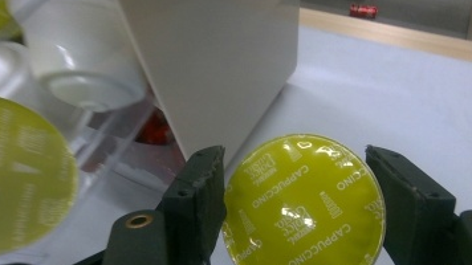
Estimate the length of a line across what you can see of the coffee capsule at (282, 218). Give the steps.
Real span ≈ 4.6 cm
Edge pixels: (226, 218), (385, 218)
Span in pixels = 385 − 226 = 159 px
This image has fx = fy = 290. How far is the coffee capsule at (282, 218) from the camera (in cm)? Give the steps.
Distance from the camera = focal length × real span ÷ span in pixels = 290 × 4.6 ÷ 159 = 8.4 cm
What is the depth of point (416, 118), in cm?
25.7
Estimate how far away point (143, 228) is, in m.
0.063
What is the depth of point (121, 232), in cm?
6.2
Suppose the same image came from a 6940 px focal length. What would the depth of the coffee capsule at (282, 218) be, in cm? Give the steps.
Distance from the camera = focal length × real span ÷ span in pixels = 6940 × 4.6 ÷ 159 = 200.8 cm
